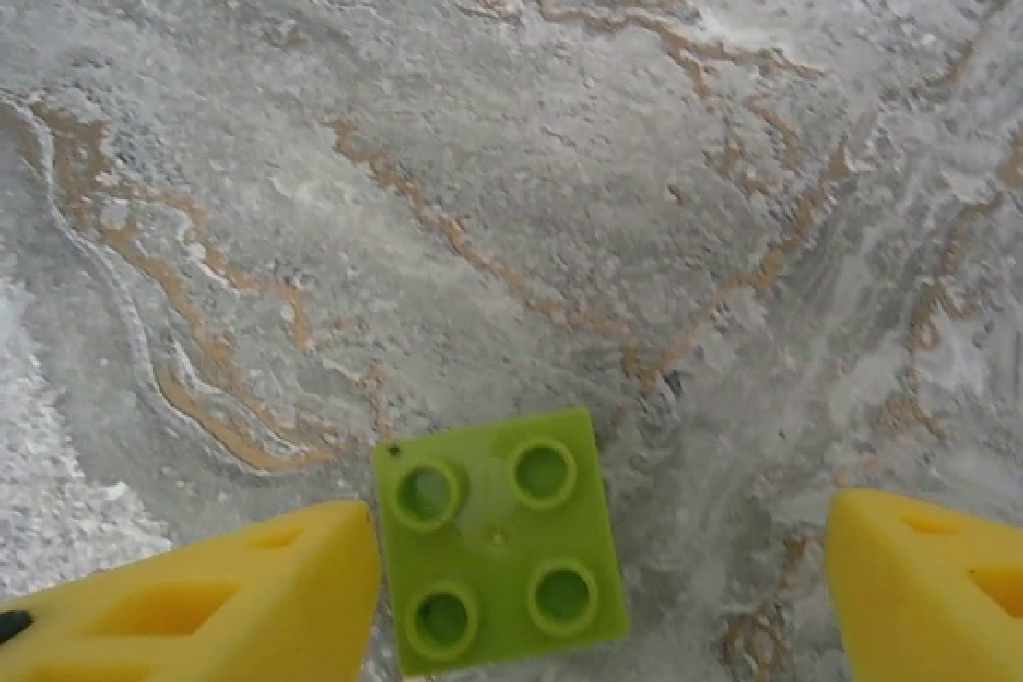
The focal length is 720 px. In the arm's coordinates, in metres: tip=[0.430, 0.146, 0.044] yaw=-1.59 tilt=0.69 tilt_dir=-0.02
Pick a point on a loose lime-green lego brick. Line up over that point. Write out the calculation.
Loose lime-green lego brick: pixel (496, 539)
Going straight down, the gripper lands at: (600, 524)
Error right in the image: about -0.014 m
Error up in the image: about -0.001 m
Image right, in the arm's axes = (cos(yaw), sin(yaw)) = (cos(-1.59), sin(-1.59)) = (-0.019, -1.000)
Image up, in the arm's axes = (-sin(yaw), cos(yaw)) = (1.000, -0.019)
Move = error right * image right + error up * image up = -0.014 * (-0.019, -1.000) + (-0.001) * (1.000, -0.019) = (-0.001, 0.014) m
New position = tip + move = (0.430, 0.146) + (-0.001, 0.014) = (0.429, 0.160) m
Distance to move = sqrt((-0.001)^2 + 0.014^2) = 0.014 m
Already lined up (within 0.02 m)? 0.014 < 0.02, so yes
